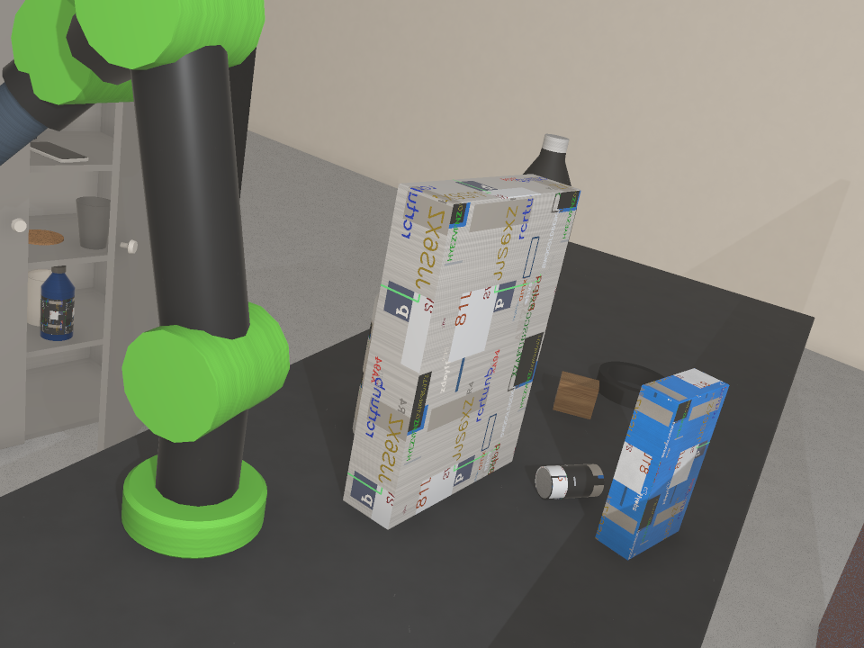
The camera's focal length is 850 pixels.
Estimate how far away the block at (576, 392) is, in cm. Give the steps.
True span ≈ 4.8 cm
Opposite edges: (571, 414), (581, 376)
Span in pixels = √((581 − 571)² + (414 − 376)²) = 39 px
Distance from the camera = focal length × true span / span in pixels = 850 × 4.8 / 39 = 104.6 cm
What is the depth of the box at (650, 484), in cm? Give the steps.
True span ≈ 18.2 cm
Opposite edges: (625, 558), (691, 369)
Span in pixels = √((691 − 625)² + (558 − 369)²) = 200 px
Distance from the camera = focal length × true span / span in pixels = 850 × 18.2 / 200 = 77.3 cm
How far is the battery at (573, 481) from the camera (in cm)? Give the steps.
True span ≈ 6.8 cm
Opposite edges: (535, 483), (603, 480)
Span in pixels = √((603 − 535)² + (483 − 480)²) = 68 px
Distance from the camera = focal length × true span / span in pixels = 850 × 6.8 / 68 = 85.0 cm
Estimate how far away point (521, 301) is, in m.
0.785
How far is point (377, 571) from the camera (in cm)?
69.2
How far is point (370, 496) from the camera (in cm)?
75.2
